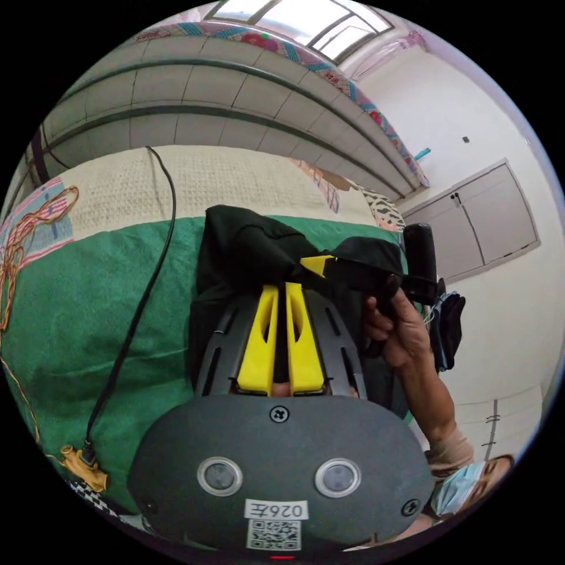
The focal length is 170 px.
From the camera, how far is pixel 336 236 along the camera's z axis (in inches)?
15.09

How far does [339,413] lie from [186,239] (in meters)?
0.24

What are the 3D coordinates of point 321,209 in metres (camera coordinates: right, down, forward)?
(0.098, -0.211, 0.412)

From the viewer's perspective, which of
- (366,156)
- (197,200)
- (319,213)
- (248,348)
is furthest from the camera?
(366,156)

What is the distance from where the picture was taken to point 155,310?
160 millimetres

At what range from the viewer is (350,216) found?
0.49 metres

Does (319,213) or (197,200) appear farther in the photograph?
(319,213)

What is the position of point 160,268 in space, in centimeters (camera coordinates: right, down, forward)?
(-15.5, -2.5, 17.2)

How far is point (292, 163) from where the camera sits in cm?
41.8

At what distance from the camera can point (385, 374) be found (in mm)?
360

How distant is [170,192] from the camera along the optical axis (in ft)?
0.71

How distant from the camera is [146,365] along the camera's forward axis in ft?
0.48

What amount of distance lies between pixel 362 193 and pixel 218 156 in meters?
0.62

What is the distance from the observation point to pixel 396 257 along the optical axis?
0.54 metres

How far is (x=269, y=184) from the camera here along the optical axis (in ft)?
1.10

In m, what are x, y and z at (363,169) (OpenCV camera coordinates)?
(0.718, -1.080, 1.182)

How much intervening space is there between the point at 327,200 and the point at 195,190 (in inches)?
14.29

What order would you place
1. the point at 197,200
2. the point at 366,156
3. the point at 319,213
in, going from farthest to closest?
the point at 366,156 → the point at 319,213 → the point at 197,200

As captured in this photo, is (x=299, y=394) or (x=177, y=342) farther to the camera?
(x=177, y=342)

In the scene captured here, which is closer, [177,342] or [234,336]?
[234,336]

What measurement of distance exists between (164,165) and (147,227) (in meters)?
0.16

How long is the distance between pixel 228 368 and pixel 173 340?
0.16 metres

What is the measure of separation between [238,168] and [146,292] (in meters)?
0.32
